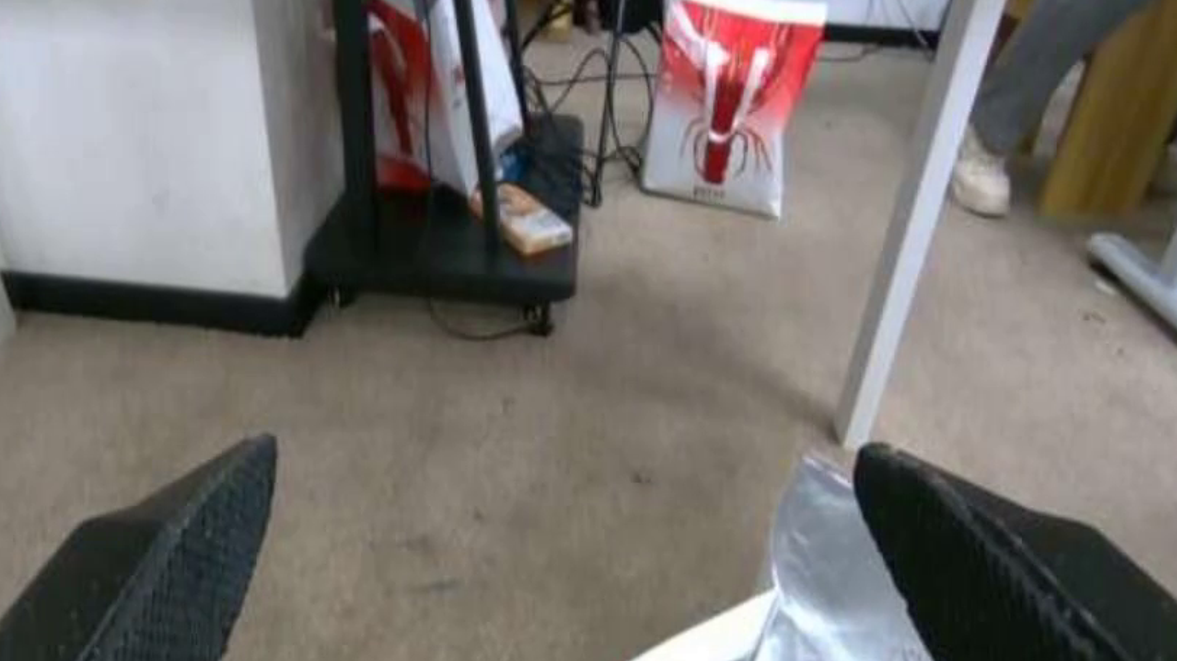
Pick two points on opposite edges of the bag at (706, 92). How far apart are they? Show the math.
Physical size ~ 25.9 cm
Opposite edges: (658, 82), (792, 110)
Size in pixels = sqrt((792 - 658)**2 + (110 - 82)**2) = 137 px
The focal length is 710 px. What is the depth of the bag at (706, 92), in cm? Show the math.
Depth = focal length * physical size / size in pixels = 710 * 25.9 / 137 = 134.2 cm
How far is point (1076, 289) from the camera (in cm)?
129.7
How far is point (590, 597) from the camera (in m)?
0.740
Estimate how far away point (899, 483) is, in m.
0.110
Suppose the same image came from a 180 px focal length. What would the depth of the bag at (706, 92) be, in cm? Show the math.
Depth = focal length * physical size / size in pixels = 180 * 25.9 / 137 = 34.0 cm
